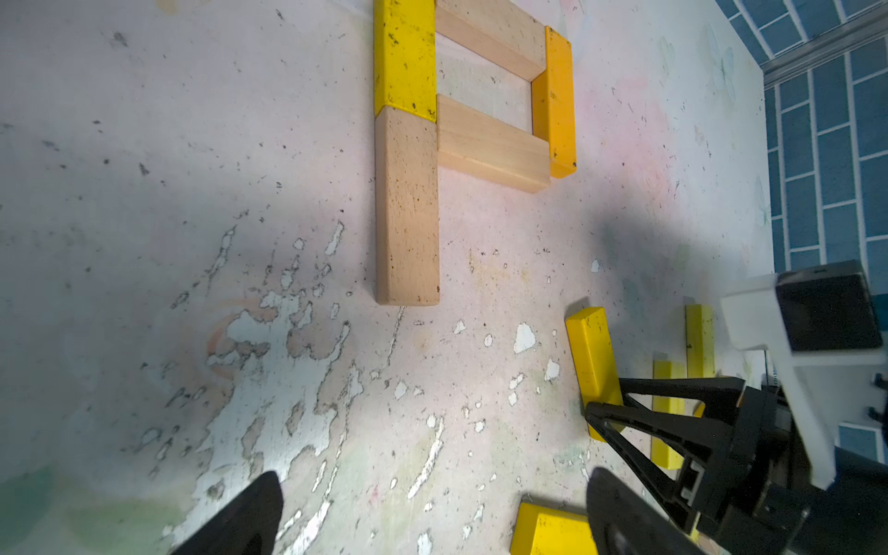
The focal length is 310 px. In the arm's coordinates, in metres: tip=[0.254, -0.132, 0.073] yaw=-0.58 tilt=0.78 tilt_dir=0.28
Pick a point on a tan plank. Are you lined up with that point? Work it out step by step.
Tan plank: pixel (408, 274)
Spot straight below the gripper: (363, 422)
Offset right in the image ≈ 0.015 m
Offset up in the image ≈ 0.065 m
Image right, in the arm's axes = (cos(yaw), sin(yaw)) = (cos(-0.58), sin(-0.58)) = (0.836, -0.548)
Image up, in the arm's axes = (-sin(yaw), cos(yaw)) = (0.548, 0.836)
Move = offset right × image right + offset up × image up = 0.015 × (0.836, -0.548) + 0.065 × (0.548, 0.836) = (0.048, 0.046) m
New position = tip + move = (0.254, -0.132) + (0.048, 0.046) = (0.302, -0.086) m
Length of the move = √(0.048² + 0.046²) = 0.066 m
Lined up (within 0.02 m)? 0.066 ≥ 0.02, so no
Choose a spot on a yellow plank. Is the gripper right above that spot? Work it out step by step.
Yellow plank: pixel (587, 324)
Spot straight below the gripper: (363, 422)
Offset right in the image ≈ 0.157 m
Offset up in the image ≈ 0.043 m
Image right, in the arm's axes = (cos(yaw), sin(yaw)) = (cos(-0.58), sin(-0.58)) = (0.836, -0.548)
Image up, in the arm's axes = (-sin(yaw), cos(yaw)) = (0.548, 0.836)
Move = offset right × image right + offset up × image up = 0.157 × (0.836, -0.548) + 0.043 × (0.548, 0.836) = (0.155, -0.050) m
New position = tip + move = (0.254, -0.132) + (0.155, -0.050) = (0.409, -0.182) m
Length of the move = √(0.155² + (-0.050)²) = 0.163 m
Lined up (within 0.02 m)? 0.163 ≥ 0.02, so no
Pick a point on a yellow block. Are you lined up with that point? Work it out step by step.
Yellow block: pixel (553, 85)
Spot straight below the gripper: (363, 422)
Offset right in the image ≈ 0.125 m
Offset up in the image ≈ 0.196 m
Image right, in the arm's axes = (cos(yaw), sin(yaw)) = (cos(-0.58), sin(-0.58)) = (0.836, -0.548)
Image up, in the arm's axes = (-sin(yaw), cos(yaw)) = (0.548, 0.836)
Move = offset right × image right + offset up × image up = 0.125 × (0.836, -0.548) + 0.196 × (0.548, 0.836) = (0.212, 0.095) m
New position = tip + move = (0.254, -0.132) + (0.212, 0.095) = (0.466, -0.037) m
Length of the move = √(0.212² + 0.095²) = 0.232 m
Lined up (within 0.02 m)? 0.232 ≥ 0.02, so no
